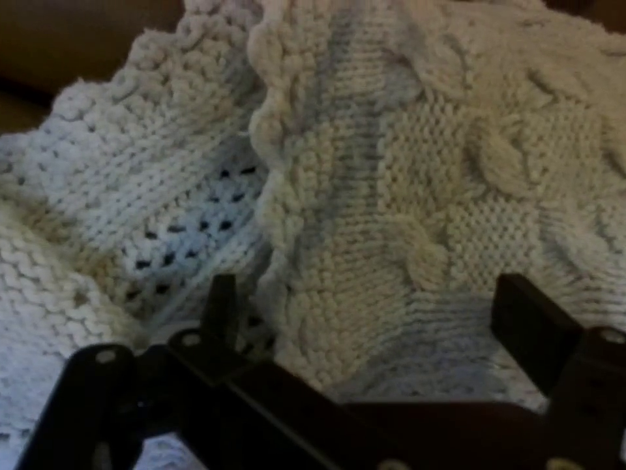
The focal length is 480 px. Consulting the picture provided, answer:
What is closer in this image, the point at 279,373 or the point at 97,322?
the point at 279,373

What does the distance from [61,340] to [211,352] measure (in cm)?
5.1

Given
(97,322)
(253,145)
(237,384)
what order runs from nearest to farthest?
(237,384) → (97,322) → (253,145)

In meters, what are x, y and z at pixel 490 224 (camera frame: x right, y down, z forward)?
(0.060, -0.004, 0.167)

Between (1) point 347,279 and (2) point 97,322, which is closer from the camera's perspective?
(2) point 97,322

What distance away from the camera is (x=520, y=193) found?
0.170 meters

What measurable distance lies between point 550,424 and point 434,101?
111mm

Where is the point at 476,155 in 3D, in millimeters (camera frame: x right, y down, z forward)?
(55, -27, 167)

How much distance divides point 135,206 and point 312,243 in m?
0.059

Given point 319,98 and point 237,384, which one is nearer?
point 237,384

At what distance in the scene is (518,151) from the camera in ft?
0.563

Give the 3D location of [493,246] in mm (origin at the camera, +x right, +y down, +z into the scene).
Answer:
(61, 4, 167)

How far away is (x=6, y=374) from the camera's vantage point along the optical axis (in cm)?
13.6

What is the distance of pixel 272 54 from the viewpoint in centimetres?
15.1

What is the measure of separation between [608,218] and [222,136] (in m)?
0.137

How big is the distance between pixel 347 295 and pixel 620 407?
8.4cm

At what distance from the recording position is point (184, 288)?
156 mm

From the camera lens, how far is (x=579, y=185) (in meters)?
0.176

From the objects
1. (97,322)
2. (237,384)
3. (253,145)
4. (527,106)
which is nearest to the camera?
(237,384)

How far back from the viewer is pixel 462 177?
166mm

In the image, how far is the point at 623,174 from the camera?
0.181 m

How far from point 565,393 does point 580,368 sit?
0.037 feet

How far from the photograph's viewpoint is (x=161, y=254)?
0.156 m
